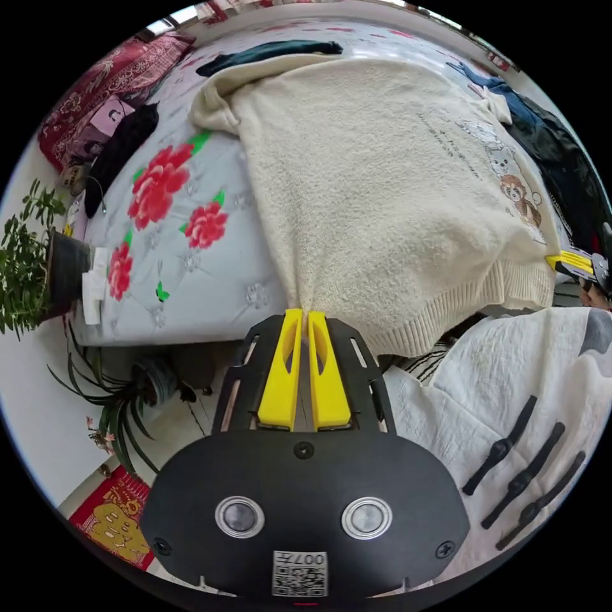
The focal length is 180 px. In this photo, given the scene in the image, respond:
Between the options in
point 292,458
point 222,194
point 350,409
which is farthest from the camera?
point 222,194

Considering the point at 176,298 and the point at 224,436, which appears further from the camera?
the point at 176,298

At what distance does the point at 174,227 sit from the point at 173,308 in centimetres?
12.9

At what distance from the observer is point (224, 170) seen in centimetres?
20.1

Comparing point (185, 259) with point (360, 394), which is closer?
point (360, 394)

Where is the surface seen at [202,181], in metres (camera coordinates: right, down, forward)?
(-0.166, -0.203, 0.204)

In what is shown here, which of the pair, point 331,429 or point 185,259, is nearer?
point 331,429

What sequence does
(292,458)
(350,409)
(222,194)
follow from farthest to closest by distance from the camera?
(222,194) > (350,409) > (292,458)

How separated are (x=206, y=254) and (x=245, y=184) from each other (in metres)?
0.111

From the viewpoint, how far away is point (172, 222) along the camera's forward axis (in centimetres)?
21.5

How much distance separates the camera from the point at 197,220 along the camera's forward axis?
0.694ft

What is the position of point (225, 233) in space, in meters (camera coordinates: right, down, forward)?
(-0.110, -0.104, 0.210)

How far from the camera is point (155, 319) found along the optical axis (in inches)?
9.24

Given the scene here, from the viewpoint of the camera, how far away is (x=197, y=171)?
20.2cm

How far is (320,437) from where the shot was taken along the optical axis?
5.0cm

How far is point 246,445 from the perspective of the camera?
4.6cm

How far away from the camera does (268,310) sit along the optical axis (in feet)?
0.696

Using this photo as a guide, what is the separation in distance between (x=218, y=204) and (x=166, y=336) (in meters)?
0.229

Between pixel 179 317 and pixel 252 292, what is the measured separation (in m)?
0.132

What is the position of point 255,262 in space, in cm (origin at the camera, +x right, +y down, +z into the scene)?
(-6.6, -6.0, 20.8)

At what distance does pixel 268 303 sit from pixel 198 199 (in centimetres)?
20.0

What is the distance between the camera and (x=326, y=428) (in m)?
0.060

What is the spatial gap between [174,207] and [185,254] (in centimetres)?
9.5
